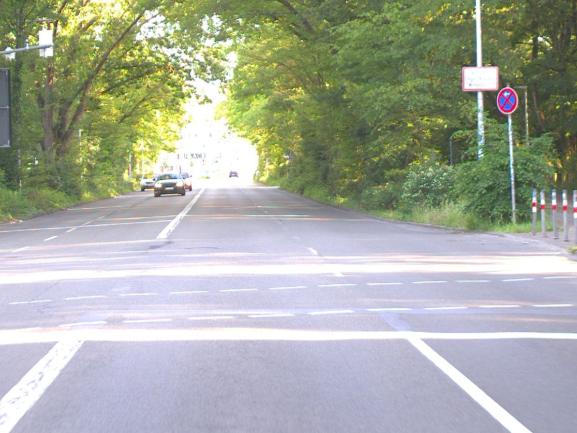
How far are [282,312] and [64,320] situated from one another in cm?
233

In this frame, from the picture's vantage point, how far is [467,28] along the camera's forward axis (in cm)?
5761

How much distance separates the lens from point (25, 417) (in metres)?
11.0

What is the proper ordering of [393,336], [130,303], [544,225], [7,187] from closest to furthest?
1. [393,336]
2. [130,303]
3. [544,225]
4. [7,187]

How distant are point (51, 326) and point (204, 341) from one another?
2653 millimetres

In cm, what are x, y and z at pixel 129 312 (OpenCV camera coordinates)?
(-172, 103, 1913)

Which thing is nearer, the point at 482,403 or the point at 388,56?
the point at 482,403

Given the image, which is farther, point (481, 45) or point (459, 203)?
point (481, 45)

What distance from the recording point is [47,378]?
13.0m

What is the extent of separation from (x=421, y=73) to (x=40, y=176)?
24.6 meters

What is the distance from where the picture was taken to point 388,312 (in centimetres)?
1896

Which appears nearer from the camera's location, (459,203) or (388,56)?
(459,203)

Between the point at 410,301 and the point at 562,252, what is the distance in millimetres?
11377

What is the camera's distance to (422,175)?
191 feet

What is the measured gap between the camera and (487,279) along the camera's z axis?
24455 mm

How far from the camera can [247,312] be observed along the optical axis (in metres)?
19.1

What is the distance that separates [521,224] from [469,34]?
1750 cm

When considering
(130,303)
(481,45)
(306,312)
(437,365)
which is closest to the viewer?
(437,365)

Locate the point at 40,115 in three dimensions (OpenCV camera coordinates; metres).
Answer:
(-11.00, -4.45, 78.40)

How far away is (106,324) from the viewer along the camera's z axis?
1770cm

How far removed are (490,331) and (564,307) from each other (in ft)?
9.07

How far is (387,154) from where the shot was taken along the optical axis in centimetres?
6290

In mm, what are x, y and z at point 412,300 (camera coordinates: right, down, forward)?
(1445, 975, 20777)
